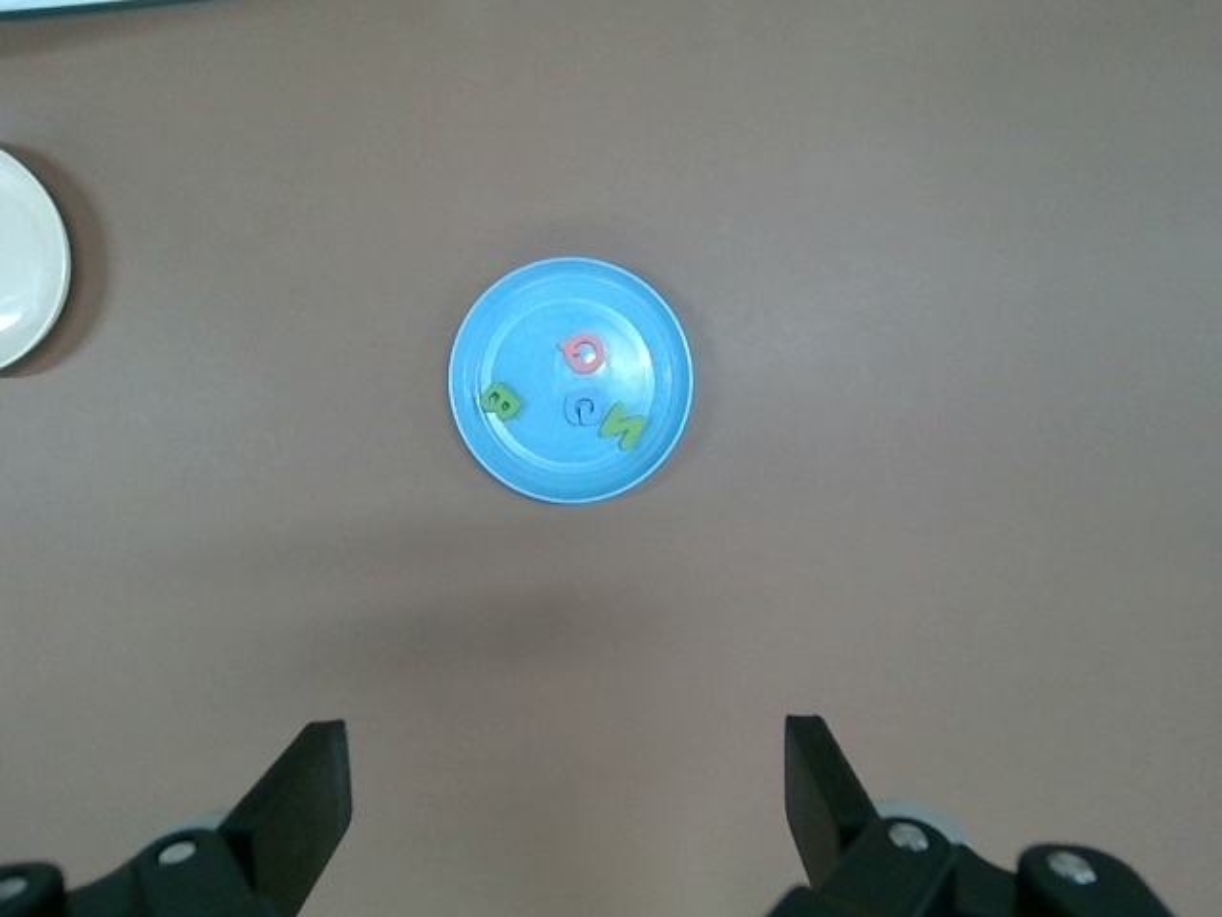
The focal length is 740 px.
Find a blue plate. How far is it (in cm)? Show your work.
Pixel: (569, 362)
Endpoints: (570, 258), (570, 503)
Size in pixels = 503 - 258 = 245 px
True size ≈ 19.8 cm
Distance from the camera = focal length × true size / size in pixels = 740 × 19.8 / 245 = 59.8 cm
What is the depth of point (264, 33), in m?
0.611
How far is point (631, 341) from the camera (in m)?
0.611
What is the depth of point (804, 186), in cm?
60.2
